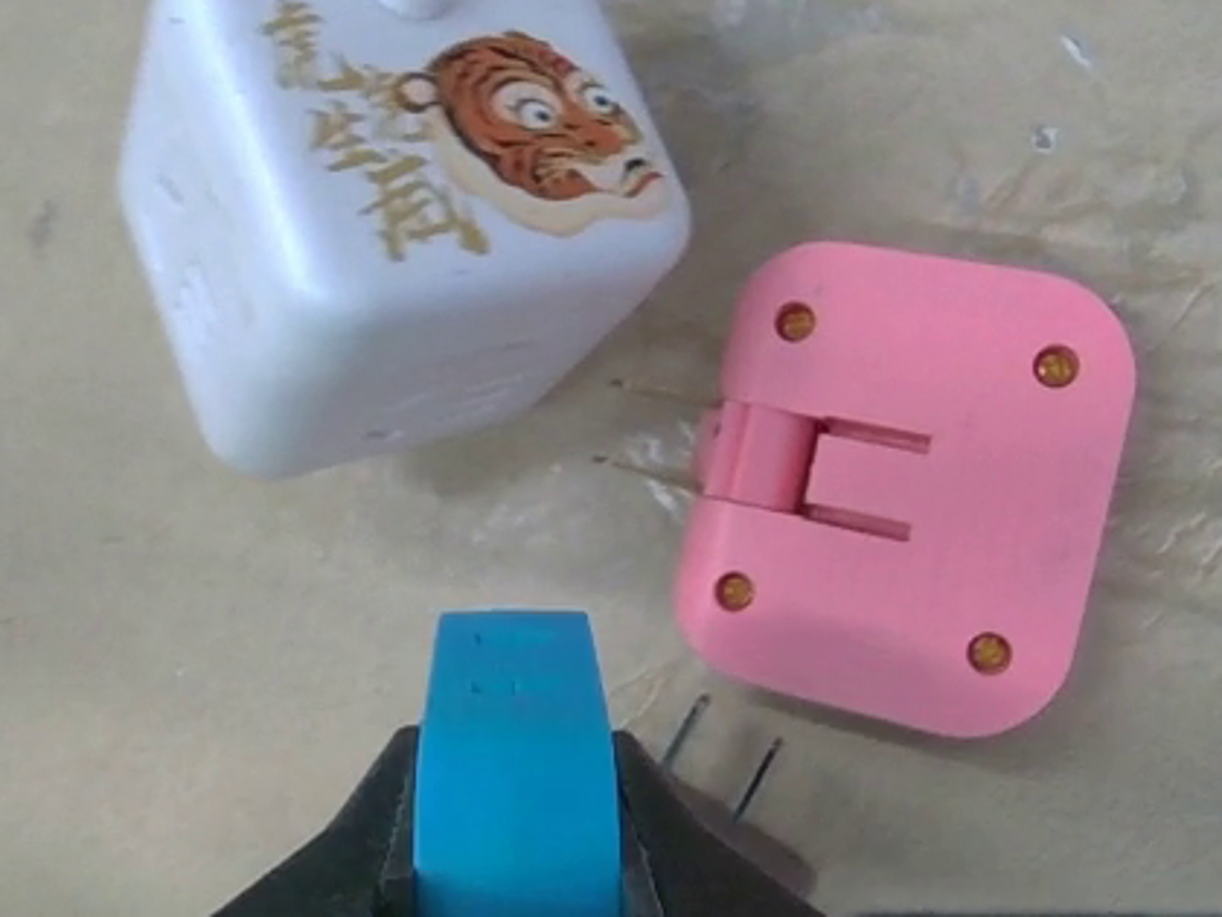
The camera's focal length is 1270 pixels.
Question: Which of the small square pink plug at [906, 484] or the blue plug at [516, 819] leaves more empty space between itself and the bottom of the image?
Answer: the small square pink plug

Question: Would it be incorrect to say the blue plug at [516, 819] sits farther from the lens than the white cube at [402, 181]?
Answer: yes

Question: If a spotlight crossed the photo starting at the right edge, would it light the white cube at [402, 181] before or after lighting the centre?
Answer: after

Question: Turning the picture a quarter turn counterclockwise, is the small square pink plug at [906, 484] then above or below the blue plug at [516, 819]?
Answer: above

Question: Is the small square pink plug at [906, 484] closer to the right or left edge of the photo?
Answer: right

